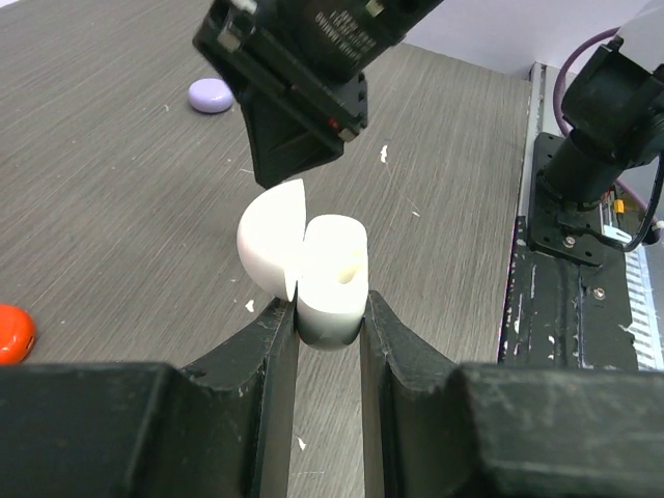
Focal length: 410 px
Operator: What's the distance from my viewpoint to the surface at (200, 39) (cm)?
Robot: 18.9 centimetres from the camera.
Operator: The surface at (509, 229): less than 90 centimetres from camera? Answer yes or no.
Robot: Yes.
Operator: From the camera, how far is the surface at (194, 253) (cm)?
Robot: It's about 33.5 centimetres away.
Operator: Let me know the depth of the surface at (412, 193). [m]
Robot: It's 0.414 metres away.
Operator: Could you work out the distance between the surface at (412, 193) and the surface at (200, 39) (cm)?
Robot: Around 27.0 centimetres.
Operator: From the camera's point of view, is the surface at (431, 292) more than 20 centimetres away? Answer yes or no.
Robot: Yes.
